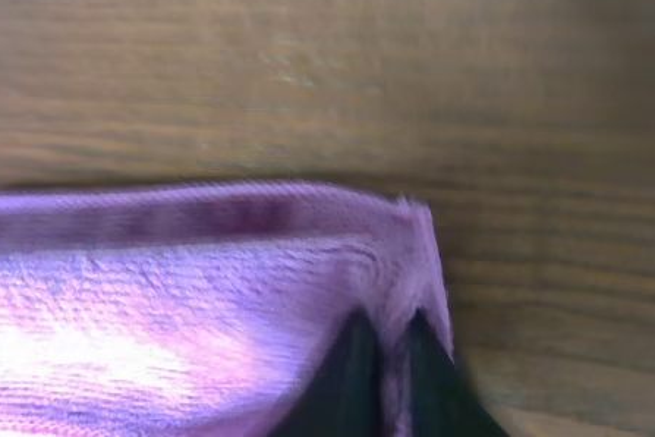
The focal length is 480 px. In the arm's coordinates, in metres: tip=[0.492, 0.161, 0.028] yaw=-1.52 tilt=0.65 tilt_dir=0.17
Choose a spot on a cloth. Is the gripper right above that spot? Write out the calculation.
Cloth: pixel (131, 311)
Spot straight below the gripper: (389, 329)
Offset right in the image: about -0.071 m
Offset up in the image: about 0.004 m
Image right, in the arm's axes = (cos(yaw), sin(yaw)) = (cos(-1.52), sin(-1.52)) = (0.051, -0.999)
Image up, in the arm's axes = (-sin(yaw), cos(yaw)) = (0.999, 0.051)
Move = offset right * image right + offset up * image up = -0.071 * (0.051, -0.999) + 0.004 * (0.999, 0.051) = (0.000, 0.071) m
Goal = tip + move = (0.492, 0.161) + (0.000, 0.071) = (0.492, 0.232) m
Distance to move = sqrt(0.000^2 + 0.071^2) = 0.071 m
Lined up (within 0.02 m)? 0.071 >= 0.02, so no
